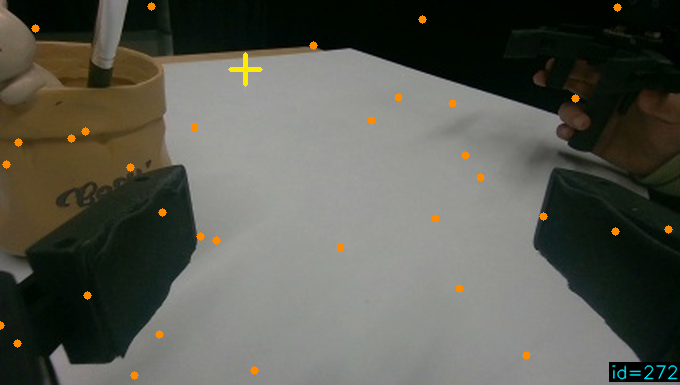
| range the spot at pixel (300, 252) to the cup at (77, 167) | 106 millimetres |
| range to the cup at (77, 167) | 137 millimetres |
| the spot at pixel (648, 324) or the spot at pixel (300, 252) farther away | the spot at pixel (300, 252) |
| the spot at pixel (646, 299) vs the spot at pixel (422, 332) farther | the spot at pixel (422, 332) |
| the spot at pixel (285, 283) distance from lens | 166 millimetres |
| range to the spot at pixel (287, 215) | 210 millimetres |
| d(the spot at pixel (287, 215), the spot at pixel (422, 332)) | 100 millimetres |
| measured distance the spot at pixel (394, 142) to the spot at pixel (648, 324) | 284 millimetres |
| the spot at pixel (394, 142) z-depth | 337 millimetres |
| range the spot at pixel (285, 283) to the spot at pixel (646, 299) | 134 millimetres |
